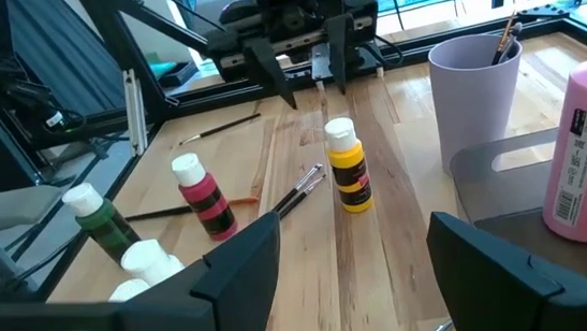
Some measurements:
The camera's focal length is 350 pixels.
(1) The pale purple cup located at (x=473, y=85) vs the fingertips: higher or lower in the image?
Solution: Higher.
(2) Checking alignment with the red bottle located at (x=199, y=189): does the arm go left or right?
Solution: Left.
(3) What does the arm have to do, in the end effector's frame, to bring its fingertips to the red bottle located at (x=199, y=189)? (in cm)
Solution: 13.3 centimeters to the left, 8.4 centimeters down and 20.7 centimeters forward.
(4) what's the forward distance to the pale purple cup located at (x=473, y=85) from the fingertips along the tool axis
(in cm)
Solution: Approx. 19.2 centimeters.
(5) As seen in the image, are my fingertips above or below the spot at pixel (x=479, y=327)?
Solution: Above.
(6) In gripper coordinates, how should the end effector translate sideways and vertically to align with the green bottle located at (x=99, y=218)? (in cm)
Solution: 23.1 centimeters to the left and 11.1 centimeters down.
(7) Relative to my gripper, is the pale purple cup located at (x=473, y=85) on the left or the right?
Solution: Right.
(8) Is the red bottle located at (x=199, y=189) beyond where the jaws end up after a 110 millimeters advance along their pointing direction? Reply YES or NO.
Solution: YES.
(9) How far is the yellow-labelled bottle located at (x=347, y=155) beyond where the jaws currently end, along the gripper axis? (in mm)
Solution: Approx. 204 millimeters.
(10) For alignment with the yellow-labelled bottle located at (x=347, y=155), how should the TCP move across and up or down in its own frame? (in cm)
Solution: 0.8 centimeters to the right and 4.8 centimeters down.
